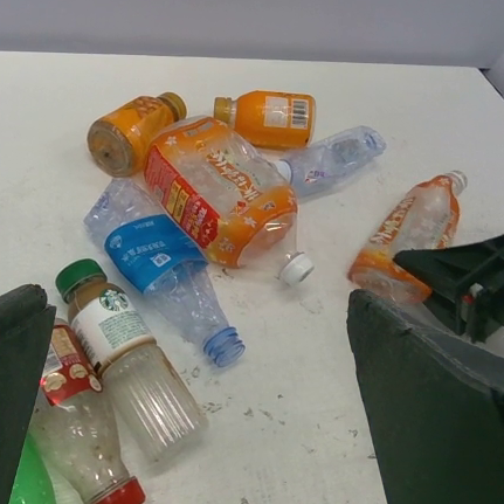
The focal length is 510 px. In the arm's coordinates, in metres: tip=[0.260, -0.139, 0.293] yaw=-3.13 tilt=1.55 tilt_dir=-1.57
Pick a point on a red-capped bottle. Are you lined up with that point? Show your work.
Red-capped bottle: pixel (77, 420)
Spot straight below the gripper: (115, 483)
Gap right in the image ~ -0.032 m
Gap up in the image ~ 0.036 m
Image right, in the arm's axes = (cos(yaw), sin(yaw)) = (cos(-3.13), sin(-3.13)) = (-1.000, -0.012)
Image up, in the arm's axes = (-sin(yaw), cos(yaw)) = (0.012, -1.000)
Move = gap right * image right + gap up * image up = -0.032 * (-1.000, -0.012) + 0.036 * (0.012, -1.000) = (0.032, -0.036) m
Target = tip + move = (0.260, -0.139) + (0.032, -0.036) = (0.292, -0.175) m
Distance to move = sqrt(0.032**2 + (-0.036)**2) = 0.048 m
Lined up (within 0.02 m)? 0.048 >= 0.02, so no
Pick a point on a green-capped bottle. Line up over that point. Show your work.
Green-capped bottle: pixel (118, 337)
Spot straight below the gripper: (115, 483)
Gap right in the image ~ -0.012 m
Gap up in the image ~ 0.099 m
Image right, in the arm's axes = (cos(yaw), sin(yaw)) = (cos(-3.13), sin(-3.13)) = (-1.000, -0.012)
Image up, in the arm's axes = (-sin(yaw), cos(yaw)) = (0.012, -1.000)
Move = gap right * image right + gap up * image up = -0.012 * (-1.000, -0.012) + 0.099 * (0.012, -1.000) = (0.013, -0.099) m
Target = tip + move = (0.260, -0.139) + (0.013, -0.099) = (0.273, -0.238) m
Distance to move = sqrt(0.013**2 + (-0.099)**2) = 0.100 m
Lined up to begin with (within 0.02 m)? 0.100 >= 0.02, so no
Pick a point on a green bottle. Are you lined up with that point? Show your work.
Green bottle: pixel (30, 484)
Spot straight below the gripper: (115, 483)
Gap right in the image ~ -0.053 m
Gap up in the image ~ -0.006 m
Image right, in the arm's axes = (cos(yaw), sin(yaw)) = (cos(-3.13), sin(-3.13)) = (-1.000, -0.012)
Image up, in the arm's axes = (-sin(yaw), cos(yaw)) = (0.012, -1.000)
Move = gap right * image right + gap up * image up = -0.053 * (-1.000, -0.012) + (-0.006) * (0.012, -1.000) = (0.053, 0.007) m
Target = tip + move = (0.260, -0.139) + (0.053, 0.007) = (0.313, -0.132) m
Distance to move = sqrt(0.053**2 + 0.007**2) = 0.053 m
Lined up (within 0.02 m)? 0.053 >= 0.02, so no
